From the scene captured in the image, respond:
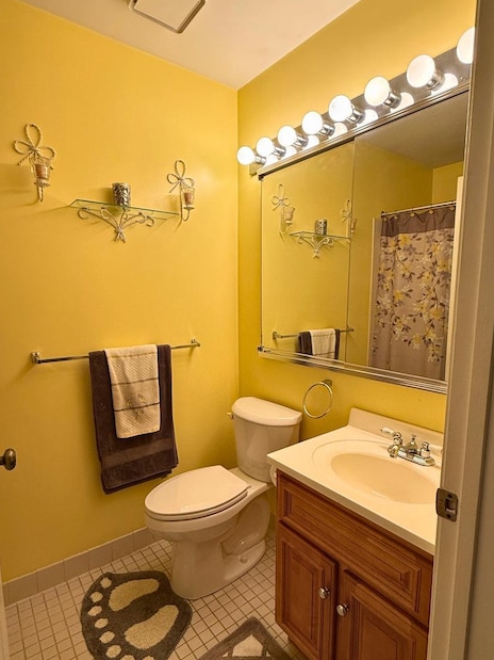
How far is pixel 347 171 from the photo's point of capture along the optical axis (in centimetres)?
164

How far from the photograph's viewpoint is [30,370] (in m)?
1.64

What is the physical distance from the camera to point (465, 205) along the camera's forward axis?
629mm

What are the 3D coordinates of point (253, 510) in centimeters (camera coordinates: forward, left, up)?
(188, -4, -93)

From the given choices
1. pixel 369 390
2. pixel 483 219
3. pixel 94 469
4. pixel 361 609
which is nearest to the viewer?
pixel 483 219

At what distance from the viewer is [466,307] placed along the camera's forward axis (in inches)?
24.9

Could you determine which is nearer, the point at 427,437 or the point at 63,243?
the point at 427,437

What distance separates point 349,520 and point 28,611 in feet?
5.03

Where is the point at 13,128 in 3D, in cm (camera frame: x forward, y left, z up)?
(157, 91, 78)

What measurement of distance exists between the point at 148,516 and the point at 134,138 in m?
1.70

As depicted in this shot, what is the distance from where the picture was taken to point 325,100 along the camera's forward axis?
1698 mm

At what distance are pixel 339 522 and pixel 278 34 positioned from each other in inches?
77.2

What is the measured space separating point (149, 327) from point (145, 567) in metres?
1.20

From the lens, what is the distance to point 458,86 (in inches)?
48.7

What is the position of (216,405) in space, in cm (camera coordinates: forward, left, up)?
(222, 18, -46)

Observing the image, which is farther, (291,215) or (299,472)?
(291,215)

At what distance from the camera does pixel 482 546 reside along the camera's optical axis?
0.62 m

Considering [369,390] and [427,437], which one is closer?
[427,437]

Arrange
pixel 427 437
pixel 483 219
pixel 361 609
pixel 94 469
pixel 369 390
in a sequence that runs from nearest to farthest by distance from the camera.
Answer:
1. pixel 483 219
2. pixel 361 609
3. pixel 427 437
4. pixel 369 390
5. pixel 94 469

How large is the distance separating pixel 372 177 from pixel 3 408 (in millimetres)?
1781

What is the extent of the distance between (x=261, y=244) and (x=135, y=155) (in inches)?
28.9

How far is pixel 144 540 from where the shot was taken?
1.98 metres

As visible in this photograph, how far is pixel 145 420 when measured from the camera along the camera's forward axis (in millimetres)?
1855
